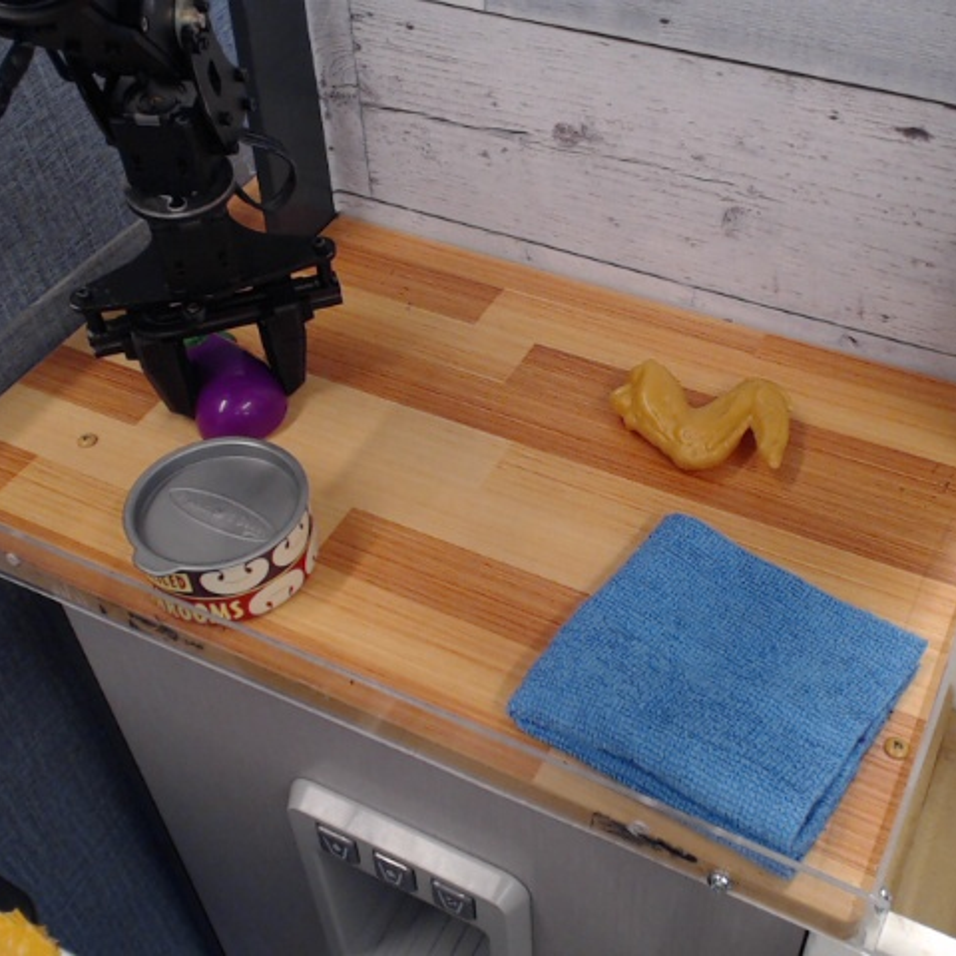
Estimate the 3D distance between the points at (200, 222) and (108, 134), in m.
0.04
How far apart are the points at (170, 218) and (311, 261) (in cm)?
6.6
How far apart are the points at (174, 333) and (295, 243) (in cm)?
6.1
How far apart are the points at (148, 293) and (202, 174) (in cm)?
6.4
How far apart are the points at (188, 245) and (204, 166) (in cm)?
3.6
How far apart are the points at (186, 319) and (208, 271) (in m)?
0.03
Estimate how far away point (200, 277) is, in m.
0.46
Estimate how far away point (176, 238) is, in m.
0.44
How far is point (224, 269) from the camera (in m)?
0.46
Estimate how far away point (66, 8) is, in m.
0.31
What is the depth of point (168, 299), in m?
0.47
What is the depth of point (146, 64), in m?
0.37
